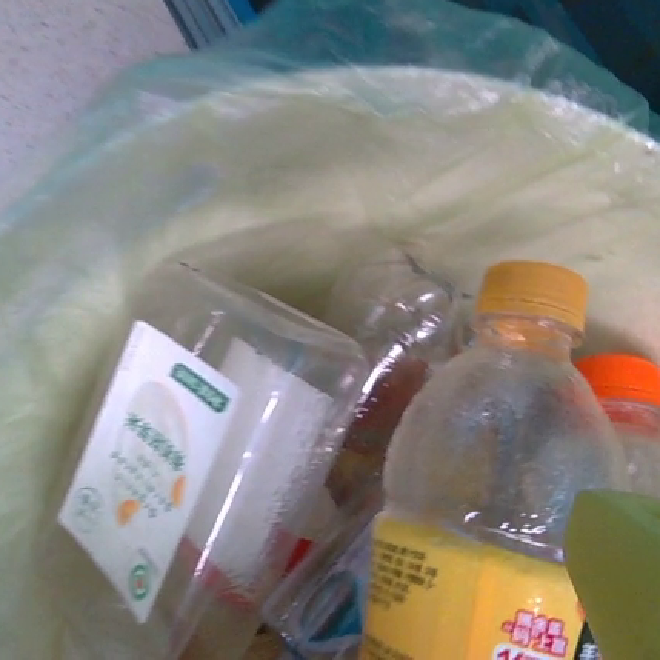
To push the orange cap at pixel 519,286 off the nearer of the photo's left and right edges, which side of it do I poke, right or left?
left

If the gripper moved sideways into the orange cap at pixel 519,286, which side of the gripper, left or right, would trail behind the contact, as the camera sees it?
left

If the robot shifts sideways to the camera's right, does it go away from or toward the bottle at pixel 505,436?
toward

